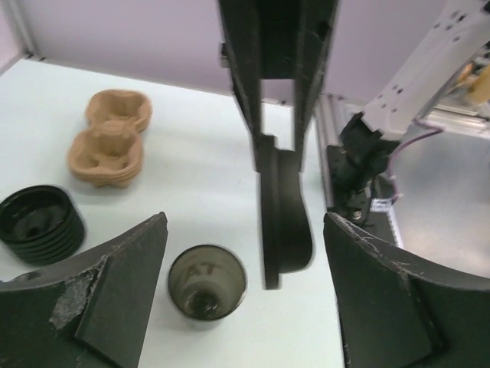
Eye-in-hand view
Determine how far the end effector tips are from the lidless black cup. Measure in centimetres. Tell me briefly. Distance is 28.2 centimeters.
